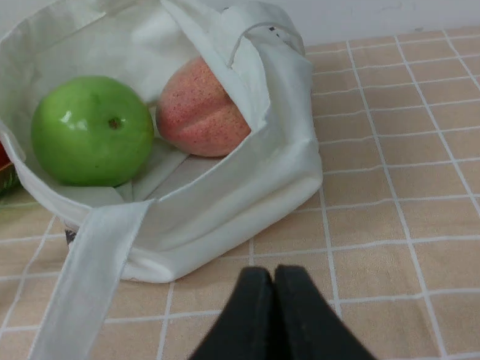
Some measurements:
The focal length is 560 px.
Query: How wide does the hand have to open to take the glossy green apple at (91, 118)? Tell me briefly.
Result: The real-world width of the glossy green apple at (91, 118) is close to 8.0 cm.
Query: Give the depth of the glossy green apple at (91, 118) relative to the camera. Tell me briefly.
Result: The glossy green apple at (91, 118) is at a depth of 36.2 cm.
